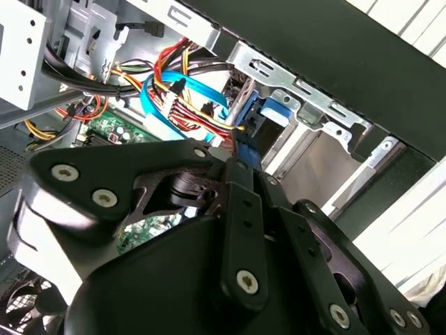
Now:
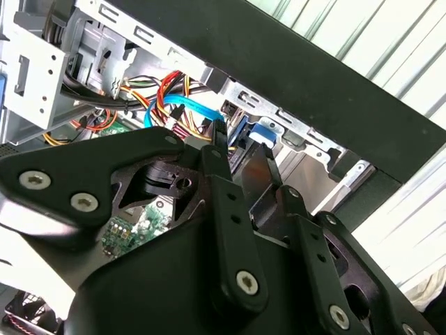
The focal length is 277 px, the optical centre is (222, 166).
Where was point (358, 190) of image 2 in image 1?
[385, 171]
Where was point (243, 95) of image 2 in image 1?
[255, 63]
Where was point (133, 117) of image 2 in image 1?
[126, 106]
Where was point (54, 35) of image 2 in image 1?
[33, 0]
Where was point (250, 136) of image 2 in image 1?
[262, 113]
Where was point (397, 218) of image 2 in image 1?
[405, 210]
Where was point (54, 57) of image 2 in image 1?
[33, 22]
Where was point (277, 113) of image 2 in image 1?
[294, 83]
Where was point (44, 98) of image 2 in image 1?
[23, 73]
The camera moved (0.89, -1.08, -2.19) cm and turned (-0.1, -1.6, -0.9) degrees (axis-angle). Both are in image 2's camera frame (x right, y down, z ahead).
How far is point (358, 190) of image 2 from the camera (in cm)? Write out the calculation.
In image 1: (385, 171)
Lens distortion: small
Without the rotation = (385, 171) rotated by (0.1, 1.6, 0.9) degrees = (395, 173)
Disparity in x = 395 - 358 = 37 px
Pixels from centre = 395 - 222 = 173 px
Depth = (focal length × move right - pixels from centre × move ahead) / disparity = (277 × 0.89 - 173 × (-2.19)) / 37 = (246.53 - (-378.87)) / 37 = 625.4 / 37 = 16.9 cm
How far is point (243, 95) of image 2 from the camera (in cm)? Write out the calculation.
In image 1: (255, 63)
Lens distortion: small
Without the rotation = (255, 63) rotated by (0.1, 1.6, 0.9) degrees = (265, 63)
Disparity in y = 63 - 95 = -32 px
Pixels from centre = 63 - 166 = -103 px
Depth = (focal length × move down - pixels from centre × move ahead) / disparity = (277 × (-1.08) - (-103) × (-2.19)) / (-32) = (-299.16 - 225.57) / (-32) = -524.73 / (-32) = 16.4 cm
